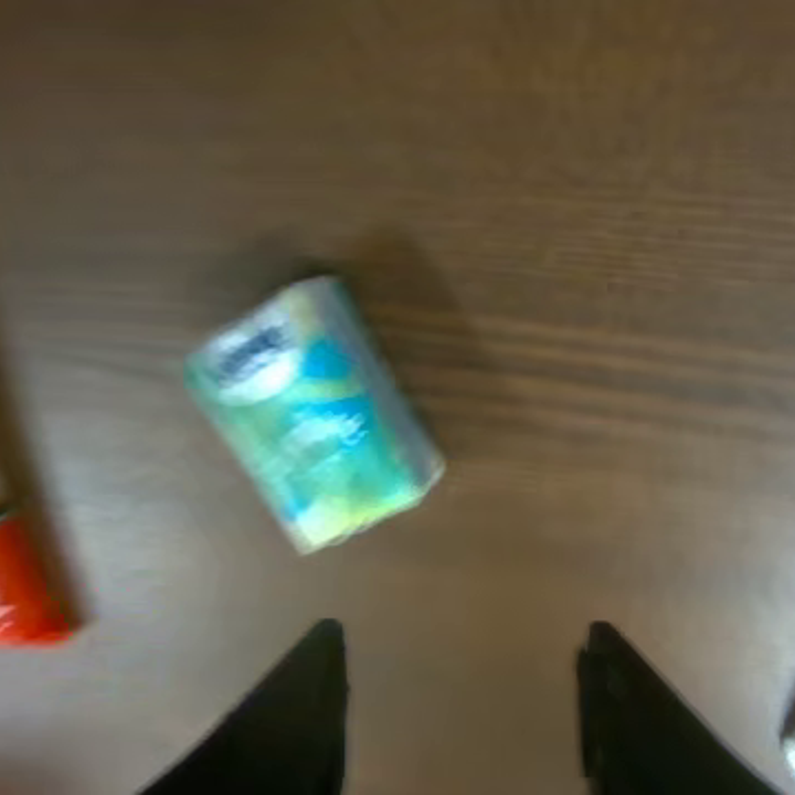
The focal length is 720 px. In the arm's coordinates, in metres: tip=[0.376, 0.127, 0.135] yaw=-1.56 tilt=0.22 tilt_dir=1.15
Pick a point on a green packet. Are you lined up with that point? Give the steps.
Green packet: pixel (292, 387)
Where the gripper would land: (552, 363)
Error right in the picture ≈ -0.073 m
Error up in the picture ≈ -0.003 m
Picture right, in the arm's axes = (cos(yaw), sin(yaw)) = (cos(-1.56), sin(-1.56)) = (0.011, -1.000)
Picture up, in the arm's axes = (-sin(yaw), cos(yaw)) = (1.000, 0.011)
Move = error right * picture right + error up * picture up = -0.073 * (0.011, -1.000) + (-0.003) * (1.000, 0.011) = (-0.004, 0.073) m
Goal = tip + move = (0.376, 0.127) + (-0.004, 0.073) = (0.372, 0.200) m
Length of the move = sqrt((-0.004)^2 + 0.073^2) = 0.073 m
Lined up (within 0.02 m)? 0.073 >= 0.02, so no
